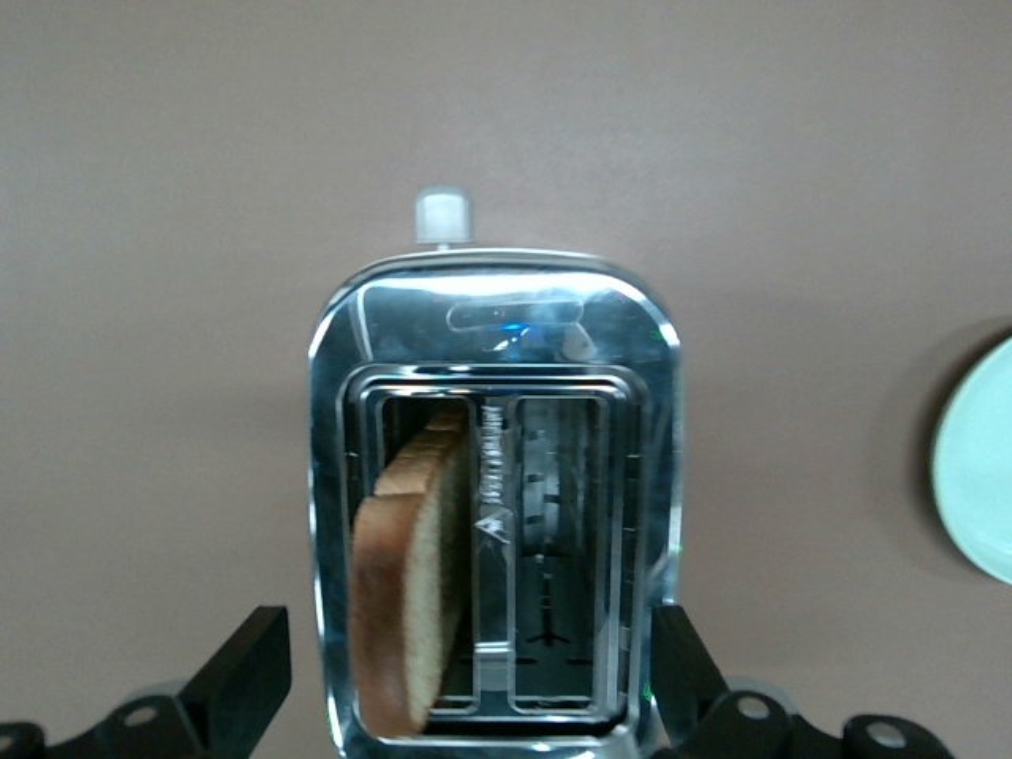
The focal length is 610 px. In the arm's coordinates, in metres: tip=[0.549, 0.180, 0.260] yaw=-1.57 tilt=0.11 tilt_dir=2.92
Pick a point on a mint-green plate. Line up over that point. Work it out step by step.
Mint-green plate: at (971, 465)
Spot straight below the gripper: (490, 499)
Error right in the image ≈ 0.325 m
Error up in the image ≈ -0.049 m (as if seen from straight overhead; perspective puts the point's pixel above the landing spot)
Image right, in the arm's axes = (cos(yaw), sin(yaw)) = (cos(-1.57), sin(-1.57)) = (0.001, -1.000)
Image up, in the arm's axes = (-sin(yaw), cos(yaw)) = (1.000, 0.001)
Move = error right * image right + error up * image up = 0.325 * (0.001, -1.000) + (-0.049) * (1.000, 0.001) = (-0.049, -0.325) m
New position = tip + move = (0.549, 0.180) + (-0.049, -0.325) = (0.500, -0.145) m
Distance to move = sqrt((-0.049)^2 + (-0.325)^2) = 0.329 m
Lined up to begin with (within 0.02 m)? 0.329 >= 0.02, so no
